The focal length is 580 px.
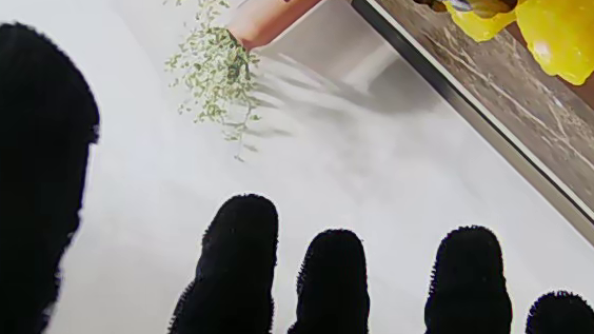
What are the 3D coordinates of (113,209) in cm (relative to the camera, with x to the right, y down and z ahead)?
(-25.6, 5.8, 79.1)

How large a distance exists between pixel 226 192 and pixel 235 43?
8.67 inches

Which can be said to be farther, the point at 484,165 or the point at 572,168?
the point at 484,165

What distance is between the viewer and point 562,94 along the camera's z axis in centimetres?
41.2

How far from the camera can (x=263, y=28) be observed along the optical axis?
81.2cm

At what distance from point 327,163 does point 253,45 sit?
8.27 inches

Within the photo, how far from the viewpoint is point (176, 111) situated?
0.814 metres

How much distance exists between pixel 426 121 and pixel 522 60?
27.9cm

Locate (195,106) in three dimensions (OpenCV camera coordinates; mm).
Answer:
(-144, -85, 808)

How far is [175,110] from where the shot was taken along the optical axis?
32.04 inches

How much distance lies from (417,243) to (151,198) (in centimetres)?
35.8

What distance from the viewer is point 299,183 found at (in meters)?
0.731

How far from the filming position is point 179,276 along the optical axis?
0.734 metres

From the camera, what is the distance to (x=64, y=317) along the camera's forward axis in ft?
2.484

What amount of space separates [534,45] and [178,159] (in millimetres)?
578

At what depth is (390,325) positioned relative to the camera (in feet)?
2.131

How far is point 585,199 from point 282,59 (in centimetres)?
42.7

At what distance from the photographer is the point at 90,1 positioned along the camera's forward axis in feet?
3.027

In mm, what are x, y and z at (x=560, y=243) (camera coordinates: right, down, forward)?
(283, 83, 630)
